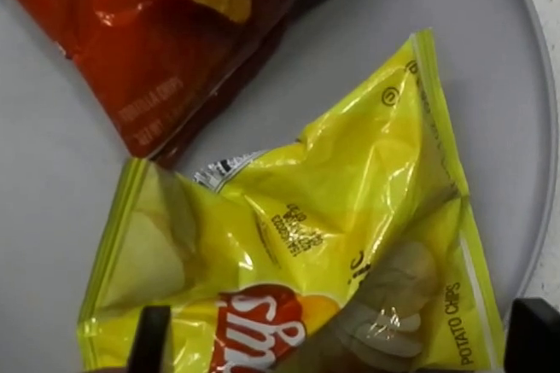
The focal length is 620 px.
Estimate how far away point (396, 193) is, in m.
0.205
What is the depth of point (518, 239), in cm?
26.2
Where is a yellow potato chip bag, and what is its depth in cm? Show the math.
Pixel: (306, 252)
Edges: (82, 309), (468, 196)
Size in pixels = √((468 - 82)² + (309 - 196)²) = 402 px
Actual size ≈ 14.6 cm
Distance from the camera = focal length × actual size / size in pixels = 620 × 14.6 / 402 = 22.5 cm
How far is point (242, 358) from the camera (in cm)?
20.0
